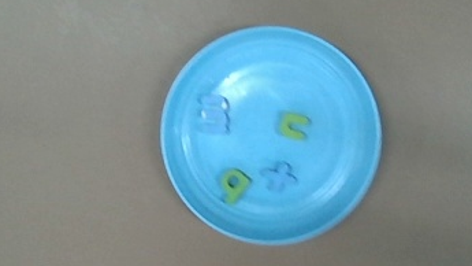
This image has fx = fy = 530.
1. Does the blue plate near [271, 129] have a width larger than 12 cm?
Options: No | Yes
Yes
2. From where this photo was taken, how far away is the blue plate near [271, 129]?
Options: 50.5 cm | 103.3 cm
50.5 cm
